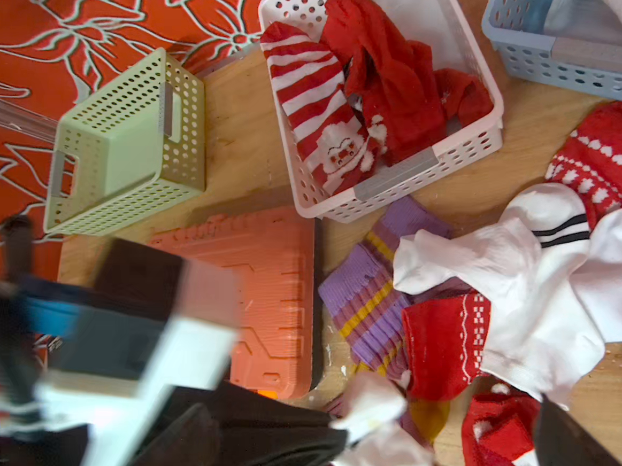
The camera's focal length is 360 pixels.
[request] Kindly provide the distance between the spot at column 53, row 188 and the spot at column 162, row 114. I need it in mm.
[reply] 290 mm.
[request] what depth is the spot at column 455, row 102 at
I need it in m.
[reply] 0.324 m.
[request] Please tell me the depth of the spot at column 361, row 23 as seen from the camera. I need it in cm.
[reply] 30.3 cm.
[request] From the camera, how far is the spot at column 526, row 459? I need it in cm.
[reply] 25.0 cm.
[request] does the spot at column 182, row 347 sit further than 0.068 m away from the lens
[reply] Yes.
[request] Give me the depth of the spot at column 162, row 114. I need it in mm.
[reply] 547 mm.
